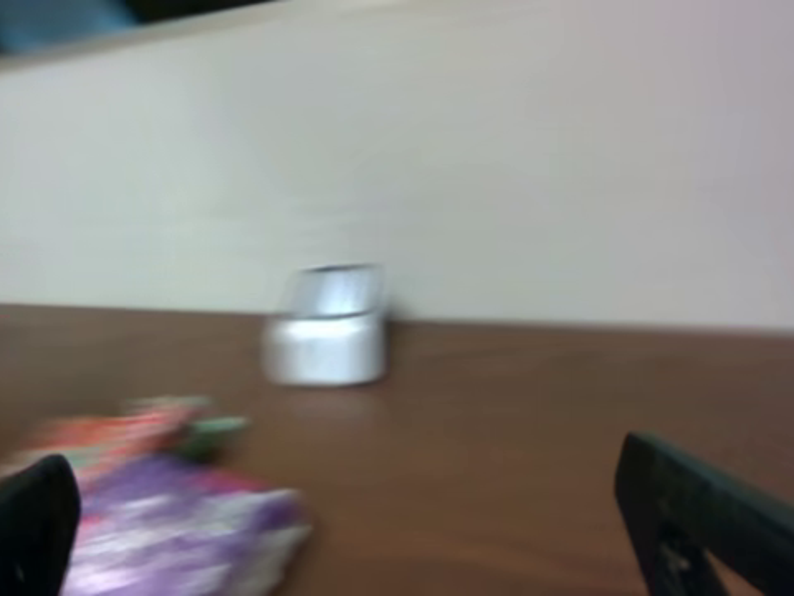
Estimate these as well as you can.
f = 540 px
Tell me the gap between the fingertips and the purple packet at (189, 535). 230 mm
